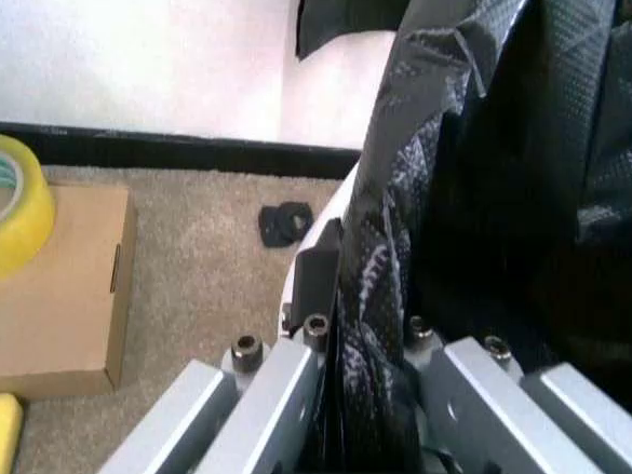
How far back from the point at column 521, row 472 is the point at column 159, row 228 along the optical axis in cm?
The point at column 159, row 228 is 44.4 cm farther back.
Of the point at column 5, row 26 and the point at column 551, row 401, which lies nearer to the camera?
It looks like the point at column 551, row 401 is nearer.
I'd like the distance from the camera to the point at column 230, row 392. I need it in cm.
The camera is 8.3 cm from the point at column 230, row 392.
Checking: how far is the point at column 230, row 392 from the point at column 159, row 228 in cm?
Estimated: 47.0 cm.
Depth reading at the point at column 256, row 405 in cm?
7.0 cm, roughly.
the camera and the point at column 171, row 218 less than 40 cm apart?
no
